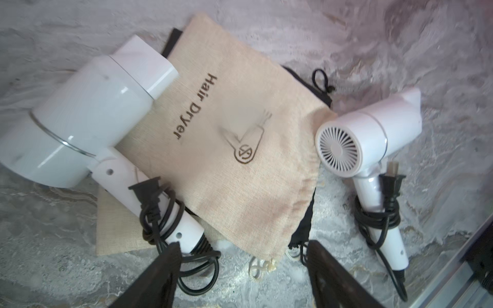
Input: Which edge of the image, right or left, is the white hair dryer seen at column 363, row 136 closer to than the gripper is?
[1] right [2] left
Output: 1
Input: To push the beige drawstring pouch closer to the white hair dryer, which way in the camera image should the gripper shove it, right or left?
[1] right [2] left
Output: 1
